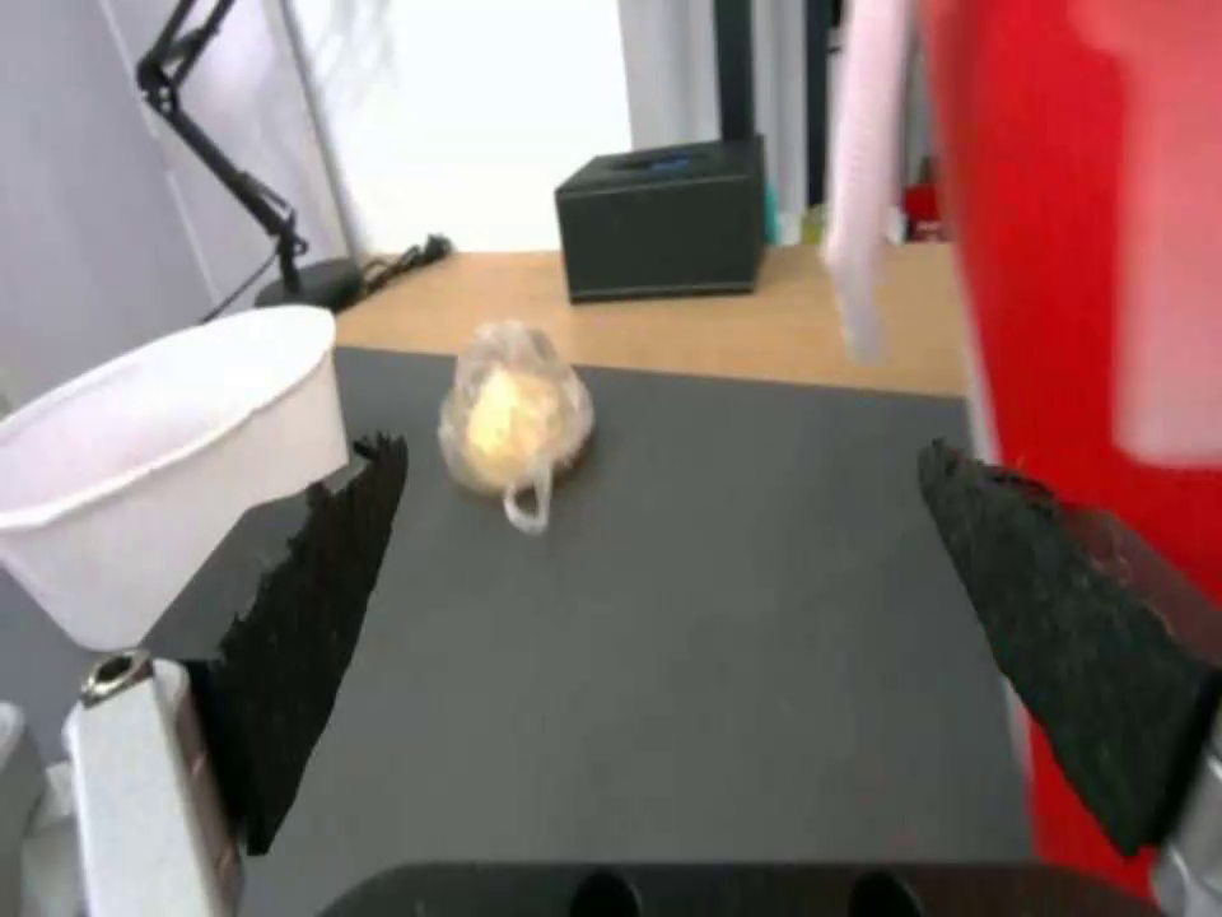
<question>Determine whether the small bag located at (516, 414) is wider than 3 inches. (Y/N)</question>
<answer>Y</answer>
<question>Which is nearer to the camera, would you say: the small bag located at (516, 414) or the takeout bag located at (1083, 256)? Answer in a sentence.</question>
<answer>Looking at the small bag located at (516, 414) and the takeout bag located at (1083, 256), what sits nearer the lens is the takeout bag.</answer>
